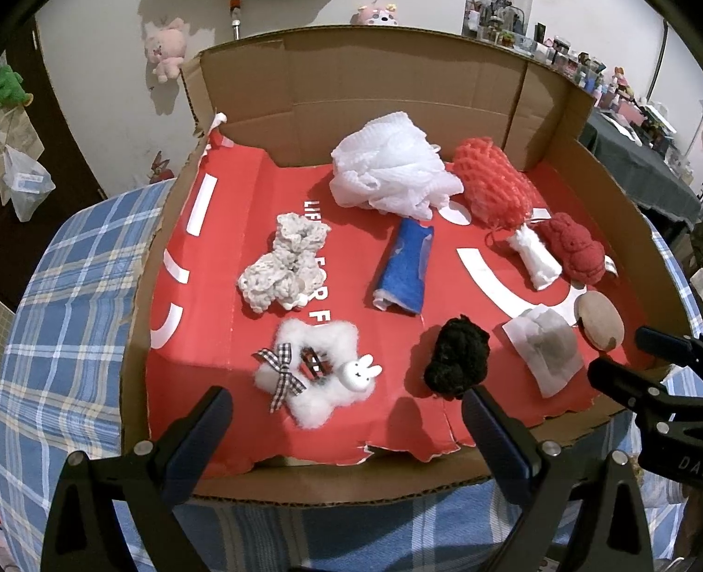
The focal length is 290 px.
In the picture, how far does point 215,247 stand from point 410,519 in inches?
7.68

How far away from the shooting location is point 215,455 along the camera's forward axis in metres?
0.110

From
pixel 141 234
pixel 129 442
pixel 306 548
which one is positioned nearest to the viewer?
pixel 129 442

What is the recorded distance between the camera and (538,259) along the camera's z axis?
0.585 feet

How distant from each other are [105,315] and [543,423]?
0.326 m

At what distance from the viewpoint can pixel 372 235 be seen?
0.681ft

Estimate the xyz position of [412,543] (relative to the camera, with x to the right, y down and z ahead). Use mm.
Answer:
(33, 132, 100)

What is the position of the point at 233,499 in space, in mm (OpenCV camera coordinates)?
(-48, 85, 84)

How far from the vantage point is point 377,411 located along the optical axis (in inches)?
5.52

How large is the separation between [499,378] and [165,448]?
16.8 cm

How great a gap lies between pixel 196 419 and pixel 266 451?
60 mm

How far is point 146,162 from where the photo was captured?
3.308 ft

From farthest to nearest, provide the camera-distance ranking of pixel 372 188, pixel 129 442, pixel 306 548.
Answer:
pixel 372 188 > pixel 306 548 > pixel 129 442

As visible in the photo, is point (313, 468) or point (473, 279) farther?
point (473, 279)

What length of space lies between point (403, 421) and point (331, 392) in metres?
0.042

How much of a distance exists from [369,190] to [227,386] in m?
0.145

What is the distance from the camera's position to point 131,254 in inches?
8.11

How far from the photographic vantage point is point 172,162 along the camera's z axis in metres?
1.060

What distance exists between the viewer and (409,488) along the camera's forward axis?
0.090 meters

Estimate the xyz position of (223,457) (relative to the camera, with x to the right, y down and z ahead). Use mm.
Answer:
(-63, 83, 111)

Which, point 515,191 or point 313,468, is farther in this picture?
point 515,191

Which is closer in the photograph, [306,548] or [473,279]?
[306,548]

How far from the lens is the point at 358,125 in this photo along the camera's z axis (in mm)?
229
